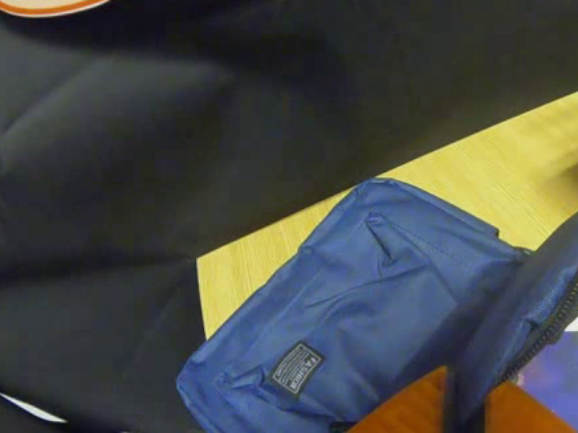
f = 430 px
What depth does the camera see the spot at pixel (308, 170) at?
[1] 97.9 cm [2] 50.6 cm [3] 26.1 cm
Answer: [2]
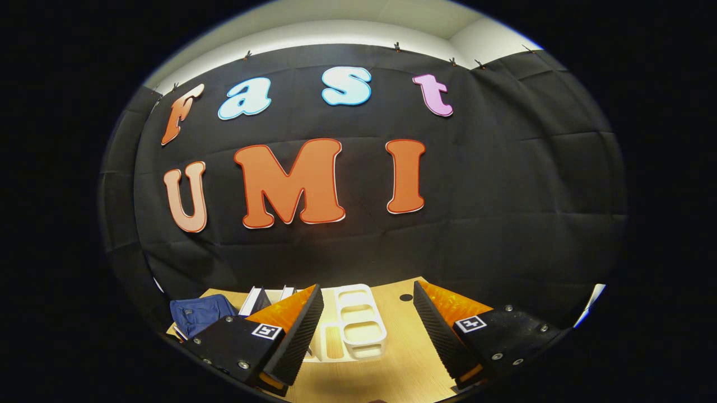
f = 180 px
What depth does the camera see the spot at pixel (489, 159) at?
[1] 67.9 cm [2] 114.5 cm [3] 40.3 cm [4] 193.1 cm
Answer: [1]
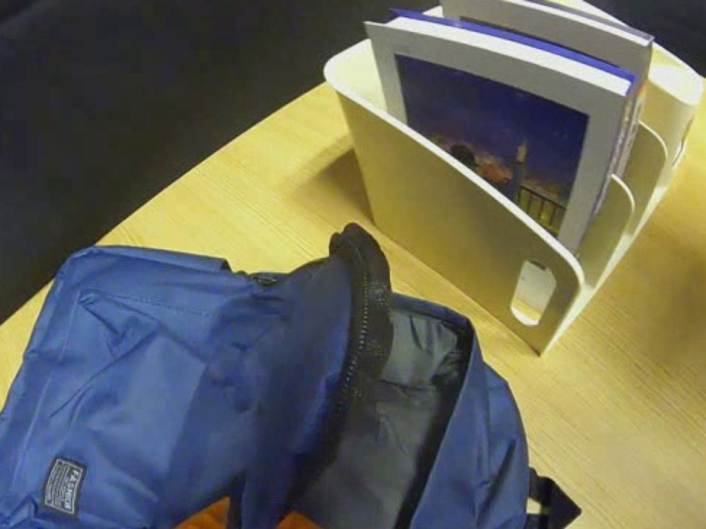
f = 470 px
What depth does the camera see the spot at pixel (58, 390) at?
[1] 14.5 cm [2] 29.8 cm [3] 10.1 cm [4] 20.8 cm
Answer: [2]
